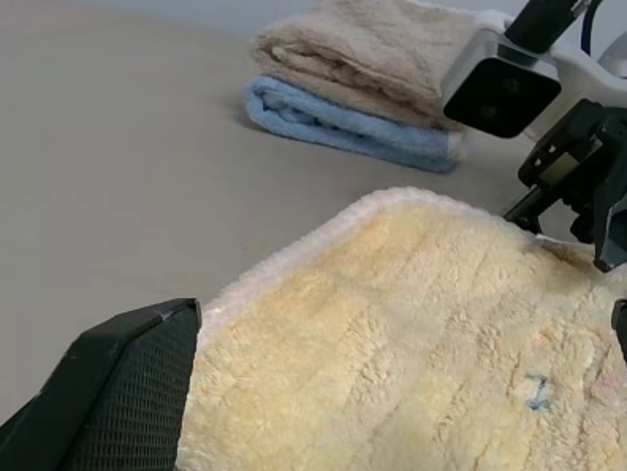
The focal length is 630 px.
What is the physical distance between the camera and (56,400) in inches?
2.67

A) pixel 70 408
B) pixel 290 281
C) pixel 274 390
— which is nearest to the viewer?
pixel 70 408

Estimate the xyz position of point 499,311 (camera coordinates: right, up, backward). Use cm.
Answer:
(6.9, -2.8, -22.8)

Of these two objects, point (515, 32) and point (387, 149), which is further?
point (387, 149)

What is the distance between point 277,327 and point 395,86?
0.742 ft

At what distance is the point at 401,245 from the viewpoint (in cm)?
26.6

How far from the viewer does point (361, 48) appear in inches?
15.43

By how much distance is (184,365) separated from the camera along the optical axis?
9.6 cm

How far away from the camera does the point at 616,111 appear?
0.26 m

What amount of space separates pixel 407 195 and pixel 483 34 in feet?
0.26

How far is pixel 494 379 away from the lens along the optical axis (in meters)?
0.19

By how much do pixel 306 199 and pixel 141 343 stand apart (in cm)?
26.8

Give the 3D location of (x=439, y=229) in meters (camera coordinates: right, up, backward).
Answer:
(0.057, 0.003, -0.280)

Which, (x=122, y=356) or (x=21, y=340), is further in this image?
(x=21, y=340)

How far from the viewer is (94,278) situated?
24.8 centimetres

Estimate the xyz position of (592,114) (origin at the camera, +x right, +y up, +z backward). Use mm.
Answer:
(118, 51, -261)

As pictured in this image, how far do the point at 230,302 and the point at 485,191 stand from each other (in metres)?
0.24

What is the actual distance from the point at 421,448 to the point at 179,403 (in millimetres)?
96

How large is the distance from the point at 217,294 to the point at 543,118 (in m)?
0.17

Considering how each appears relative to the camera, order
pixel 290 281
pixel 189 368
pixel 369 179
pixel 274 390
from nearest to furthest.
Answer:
pixel 189 368 < pixel 274 390 < pixel 290 281 < pixel 369 179

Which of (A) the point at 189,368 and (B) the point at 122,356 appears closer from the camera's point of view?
(B) the point at 122,356

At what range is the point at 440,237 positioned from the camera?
0.903ft

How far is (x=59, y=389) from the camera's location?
0.229ft
